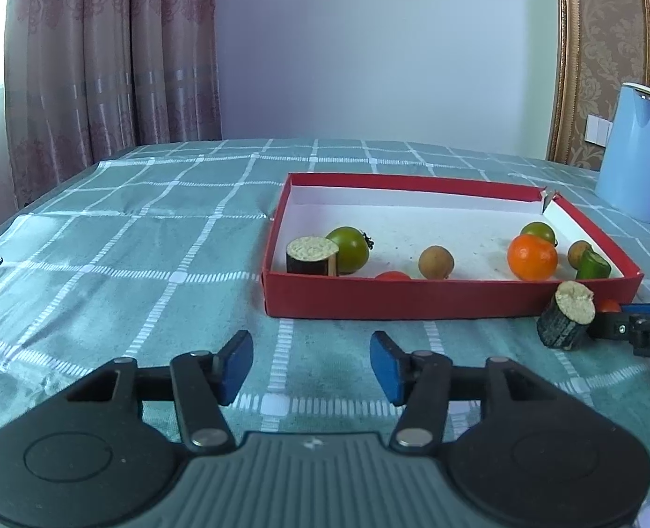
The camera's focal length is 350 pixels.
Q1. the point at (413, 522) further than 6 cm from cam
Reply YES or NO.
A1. NO.

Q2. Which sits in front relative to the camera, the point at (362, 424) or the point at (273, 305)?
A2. point at (362, 424)

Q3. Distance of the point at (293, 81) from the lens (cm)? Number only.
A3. 112.4

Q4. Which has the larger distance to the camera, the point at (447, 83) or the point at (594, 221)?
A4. point at (447, 83)

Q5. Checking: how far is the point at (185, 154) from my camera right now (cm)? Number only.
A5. 56.8

